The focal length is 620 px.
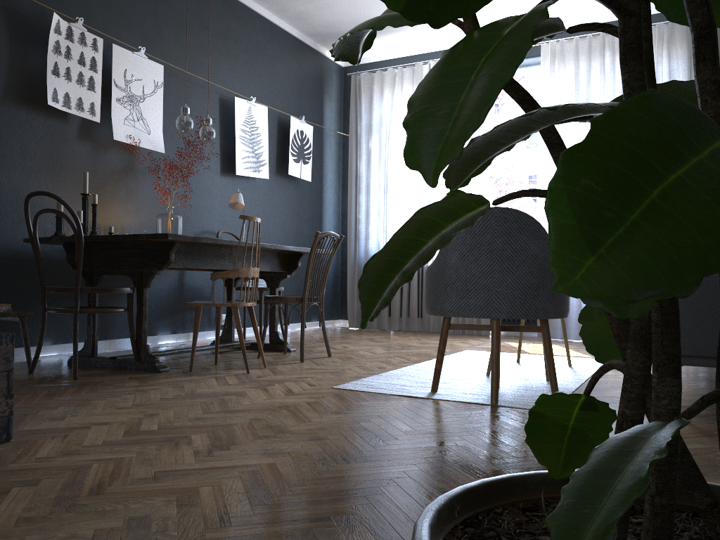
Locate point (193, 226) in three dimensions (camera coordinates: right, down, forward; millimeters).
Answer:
(-1330, -431, 4988)

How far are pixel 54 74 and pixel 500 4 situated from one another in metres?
3.78

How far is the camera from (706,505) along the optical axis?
0.50 m

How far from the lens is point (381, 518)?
130cm

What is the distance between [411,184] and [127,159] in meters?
3.05

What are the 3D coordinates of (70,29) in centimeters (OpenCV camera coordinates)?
(-180, -156, 387)

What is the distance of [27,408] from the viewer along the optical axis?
92.4 inches

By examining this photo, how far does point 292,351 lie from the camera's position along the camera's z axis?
4.38 meters

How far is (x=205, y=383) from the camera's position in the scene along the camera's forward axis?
2.99 metres

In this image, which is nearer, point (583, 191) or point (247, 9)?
point (583, 191)

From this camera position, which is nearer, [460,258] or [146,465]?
[146,465]

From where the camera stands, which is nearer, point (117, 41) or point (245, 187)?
point (117, 41)

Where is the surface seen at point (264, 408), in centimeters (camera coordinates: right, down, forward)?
(-37, 50, 241)

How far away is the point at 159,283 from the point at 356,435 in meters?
3.09

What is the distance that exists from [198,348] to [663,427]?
3879 mm

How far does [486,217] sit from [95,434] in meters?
1.64

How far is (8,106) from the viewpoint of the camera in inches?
143

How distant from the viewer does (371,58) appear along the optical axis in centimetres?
690

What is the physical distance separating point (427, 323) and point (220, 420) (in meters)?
4.34

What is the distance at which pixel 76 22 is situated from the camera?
3911 mm

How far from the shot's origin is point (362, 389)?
2.87 meters

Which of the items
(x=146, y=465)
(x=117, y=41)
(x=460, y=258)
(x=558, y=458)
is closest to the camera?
(x=558, y=458)

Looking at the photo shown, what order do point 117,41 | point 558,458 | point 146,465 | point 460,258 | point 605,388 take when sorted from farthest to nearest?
point 117,41, point 605,388, point 460,258, point 146,465, point 558,458
